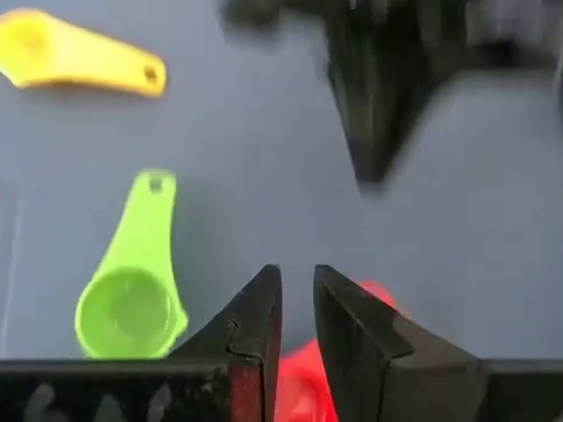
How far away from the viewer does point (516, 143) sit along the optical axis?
1.044ft

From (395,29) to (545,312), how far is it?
242mm

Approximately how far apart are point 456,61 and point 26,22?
29.8 centimetres

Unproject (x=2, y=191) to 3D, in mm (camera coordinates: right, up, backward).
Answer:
(-194, 13, -253)

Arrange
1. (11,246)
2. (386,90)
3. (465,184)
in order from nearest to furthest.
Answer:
1. (386,90)
2. (11,246)
3. (465,184)

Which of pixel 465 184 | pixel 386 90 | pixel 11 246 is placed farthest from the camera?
pixel 465 184

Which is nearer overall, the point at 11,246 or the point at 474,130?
the point at 11,246

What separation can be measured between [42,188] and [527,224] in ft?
1.187

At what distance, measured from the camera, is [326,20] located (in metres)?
0.181

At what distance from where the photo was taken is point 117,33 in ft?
1.009

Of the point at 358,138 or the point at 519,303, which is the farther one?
the point at 519,303

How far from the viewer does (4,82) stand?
28.3 cm

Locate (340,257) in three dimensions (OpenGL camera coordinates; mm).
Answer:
(42, -34, -277)

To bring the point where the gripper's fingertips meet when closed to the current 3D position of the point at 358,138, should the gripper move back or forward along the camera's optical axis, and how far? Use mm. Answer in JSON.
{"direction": "forward", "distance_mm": 89}

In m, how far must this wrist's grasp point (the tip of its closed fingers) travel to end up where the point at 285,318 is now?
0.161

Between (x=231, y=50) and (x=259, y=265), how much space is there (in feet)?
0.590

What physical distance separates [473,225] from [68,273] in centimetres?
29.6

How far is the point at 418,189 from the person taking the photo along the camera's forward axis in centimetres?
29.8

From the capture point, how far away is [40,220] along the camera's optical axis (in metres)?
0.252

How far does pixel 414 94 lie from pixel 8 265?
0.270m

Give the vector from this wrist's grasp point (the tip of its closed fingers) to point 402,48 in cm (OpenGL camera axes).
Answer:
(5.1, 9.5, -6.7)

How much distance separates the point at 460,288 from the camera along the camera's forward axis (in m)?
0.283

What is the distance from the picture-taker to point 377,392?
0.063m

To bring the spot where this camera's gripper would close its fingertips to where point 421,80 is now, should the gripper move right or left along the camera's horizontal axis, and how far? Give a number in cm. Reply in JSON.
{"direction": "right", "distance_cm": 6.3}

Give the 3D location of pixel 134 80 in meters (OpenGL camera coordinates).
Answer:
(-0.115, 0.102, -0.291)

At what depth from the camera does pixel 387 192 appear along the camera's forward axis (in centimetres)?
29.4
